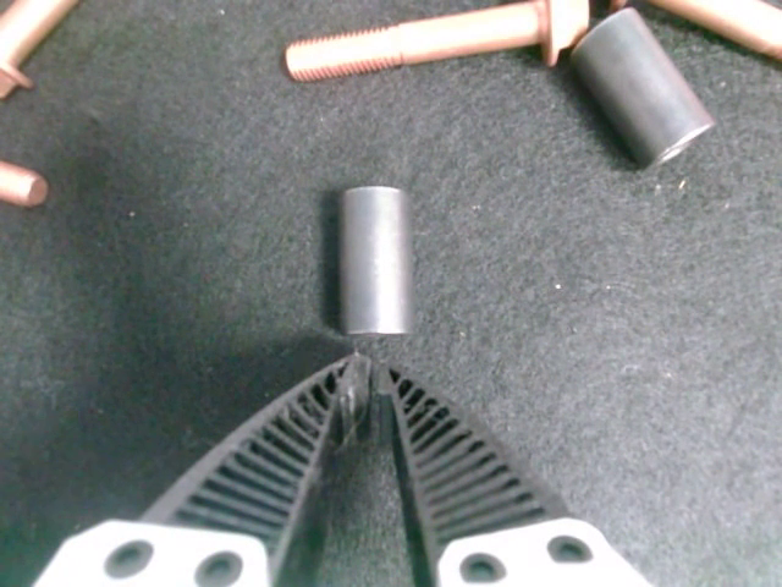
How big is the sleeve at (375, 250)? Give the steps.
True span ≈ 3.6 cm
Opposite edges: (375, 186), (375, 334)
Apparent span = 334 − 186 = 148 px
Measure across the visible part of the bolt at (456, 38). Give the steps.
True span ≈ 7.8 cm
Opposite edges: (286, 49), (585, 30)
Apparent span = √((585 − 286)² + (49 − 30)²) = 300 px
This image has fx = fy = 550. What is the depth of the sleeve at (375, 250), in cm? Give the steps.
Distance from the camera = focal length × true span / apparent span = 550 × 3.6 / 148 = 13.4 cm
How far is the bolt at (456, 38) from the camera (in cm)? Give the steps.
Distance from the camera = focal length × true span / apparent span = 550 × 7.8 / 300 = 14.3 cm
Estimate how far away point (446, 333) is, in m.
0.14
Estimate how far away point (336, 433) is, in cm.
11.3
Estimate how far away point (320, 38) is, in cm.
15.6
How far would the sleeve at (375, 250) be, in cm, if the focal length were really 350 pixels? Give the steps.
Distance from the camera = focal length × true span / apparent span = 350 × 3.6 / 148 = 8.5 cm
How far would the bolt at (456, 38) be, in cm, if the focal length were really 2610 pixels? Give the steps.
Distance from the camera = focal length × true span / apparent span = 2610 × 7.8 / 300 = 67.9 cm
